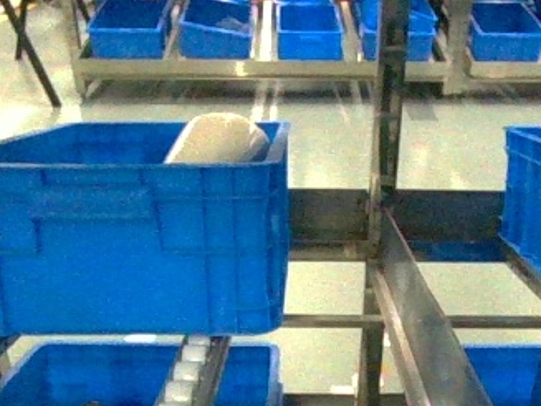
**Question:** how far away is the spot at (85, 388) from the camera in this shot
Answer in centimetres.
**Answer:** Roughly 118.0 cm.

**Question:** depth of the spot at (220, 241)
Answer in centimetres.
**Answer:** Somewhere near 60.4 cm.

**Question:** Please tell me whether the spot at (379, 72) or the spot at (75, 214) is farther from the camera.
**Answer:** That's the spot at (379, 72).

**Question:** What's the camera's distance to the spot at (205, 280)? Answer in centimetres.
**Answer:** The spot at (205, 280) sits about 61.3 cm away.

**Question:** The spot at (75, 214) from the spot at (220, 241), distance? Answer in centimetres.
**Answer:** It comes to 12.6 cm.

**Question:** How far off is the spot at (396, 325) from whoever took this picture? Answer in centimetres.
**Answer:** About 73.7 cm from the camera.

